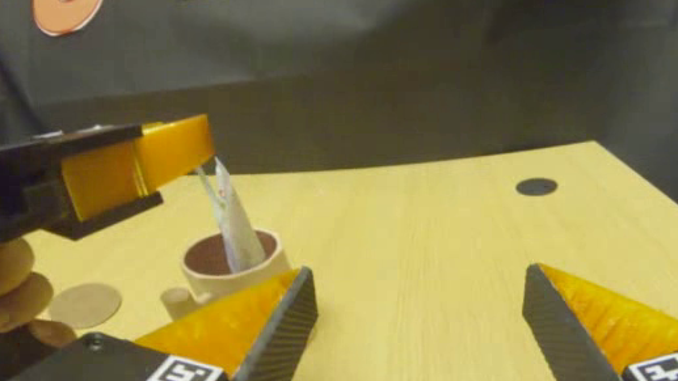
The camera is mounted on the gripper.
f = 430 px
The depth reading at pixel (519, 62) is five hundred thirty-two millimetres.
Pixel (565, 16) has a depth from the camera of four hundred seventy-three millimetres.
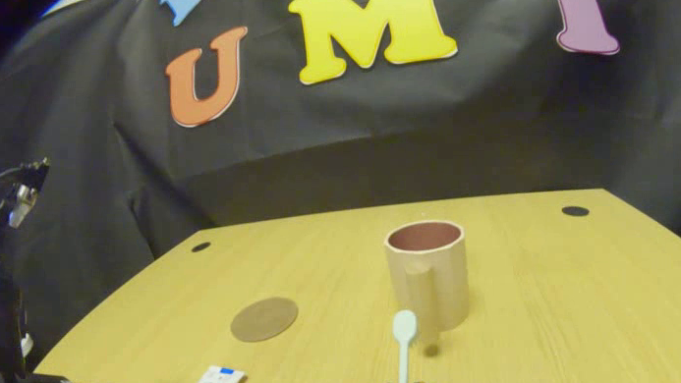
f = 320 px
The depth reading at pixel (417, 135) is six hundred fifty-five millimetres.
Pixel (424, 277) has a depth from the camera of two hundred thirty millimetres.
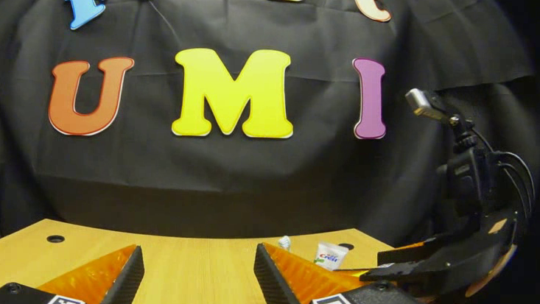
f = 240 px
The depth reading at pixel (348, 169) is seven hundred twenty-three millimetres.
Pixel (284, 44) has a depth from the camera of six hundred seventy-nine millimetres.
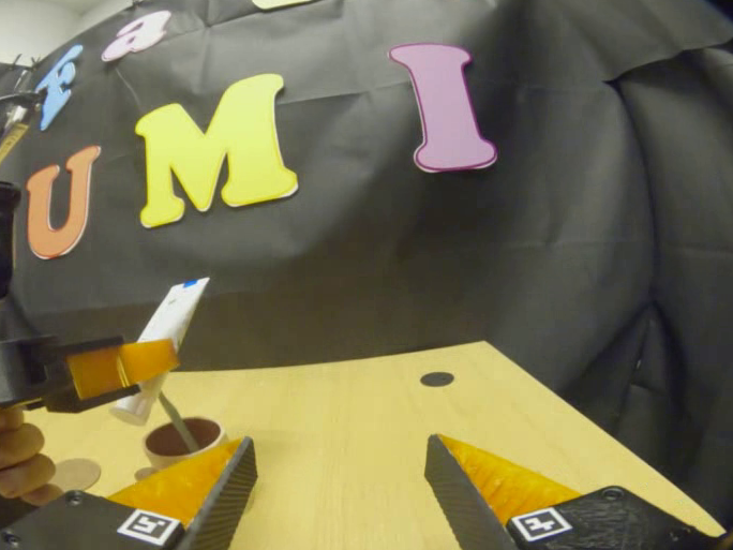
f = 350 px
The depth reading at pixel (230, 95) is five hundred eighty-five millimetres.
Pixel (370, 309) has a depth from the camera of six hundred thirty-two millimetres.
